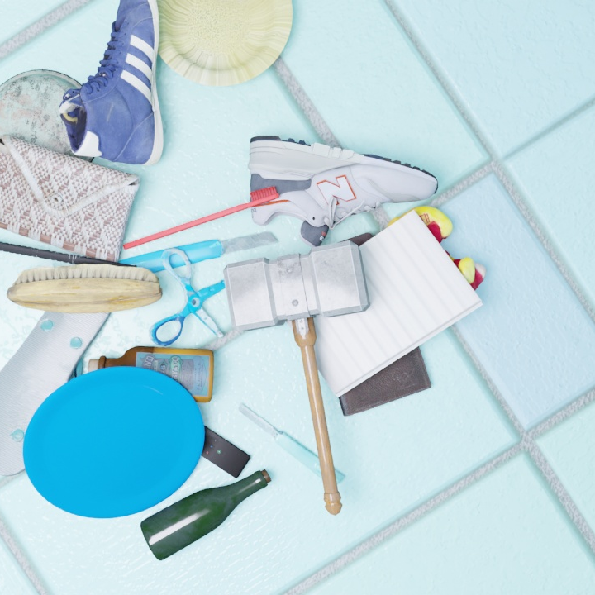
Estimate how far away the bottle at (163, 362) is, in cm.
95.7
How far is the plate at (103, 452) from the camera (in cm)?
94.1
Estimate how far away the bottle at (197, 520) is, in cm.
96.1
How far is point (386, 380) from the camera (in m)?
0.963
